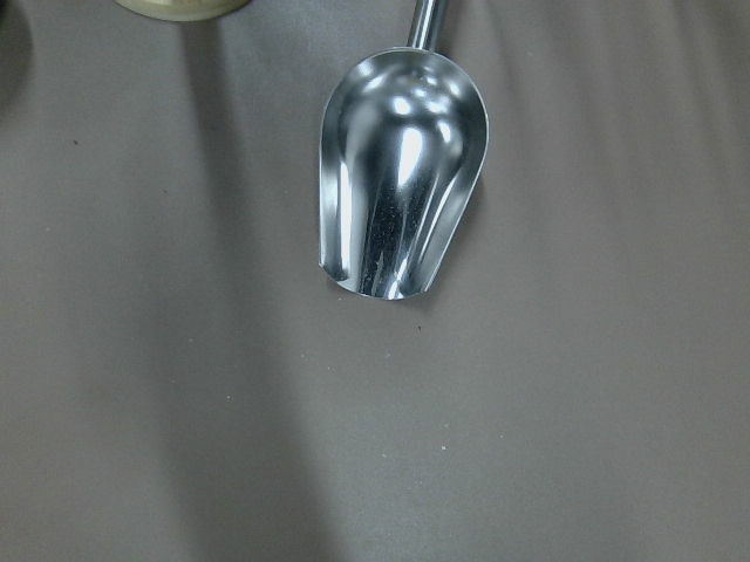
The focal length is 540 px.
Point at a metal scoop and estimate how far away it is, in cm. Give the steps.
Pixel: (399, 187)
Endpoints: (403, 47), (403, 297)
Apparent size = 297 - 47 = 250 px
True size ~ 14.9 cm
Depth = focal length * true size / apparent size = 540 * 14.9 / 250 = 32.2 cm
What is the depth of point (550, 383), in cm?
35.3
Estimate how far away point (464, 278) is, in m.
0.352
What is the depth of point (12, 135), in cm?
34.6
